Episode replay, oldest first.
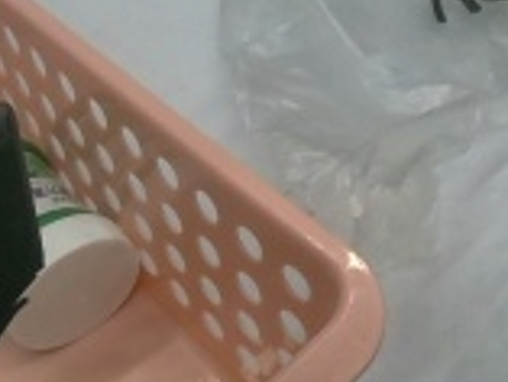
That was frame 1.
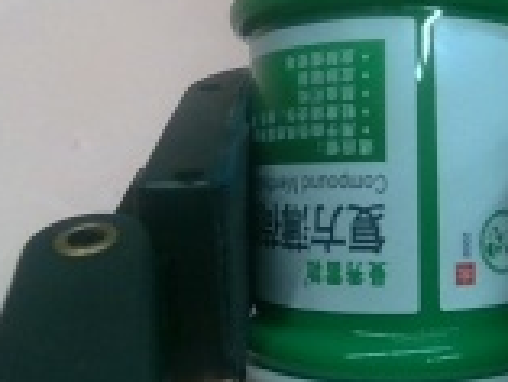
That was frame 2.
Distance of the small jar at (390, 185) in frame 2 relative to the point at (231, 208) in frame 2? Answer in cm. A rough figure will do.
2 centimeters
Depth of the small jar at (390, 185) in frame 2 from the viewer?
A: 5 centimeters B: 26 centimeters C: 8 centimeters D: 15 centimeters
C
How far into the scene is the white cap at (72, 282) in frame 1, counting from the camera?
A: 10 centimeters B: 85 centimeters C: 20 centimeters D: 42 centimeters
C
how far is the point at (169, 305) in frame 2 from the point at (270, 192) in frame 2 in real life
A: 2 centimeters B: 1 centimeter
A
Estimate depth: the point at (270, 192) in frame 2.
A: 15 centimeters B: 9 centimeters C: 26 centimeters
B
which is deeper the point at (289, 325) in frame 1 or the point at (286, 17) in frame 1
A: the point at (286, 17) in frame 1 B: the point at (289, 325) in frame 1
A
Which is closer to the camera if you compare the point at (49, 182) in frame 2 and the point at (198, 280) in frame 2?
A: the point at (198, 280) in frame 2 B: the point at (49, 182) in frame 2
A
